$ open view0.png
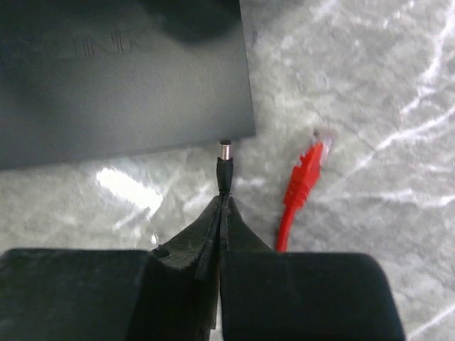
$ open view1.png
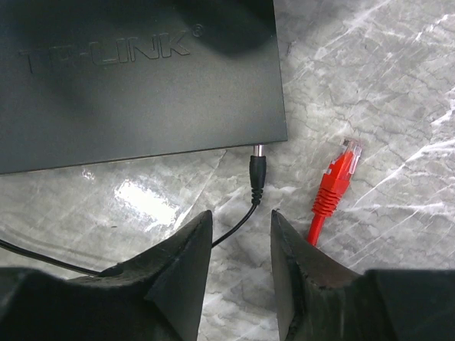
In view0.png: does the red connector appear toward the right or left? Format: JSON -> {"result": "right"}
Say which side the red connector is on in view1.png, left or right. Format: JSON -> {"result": "right"}
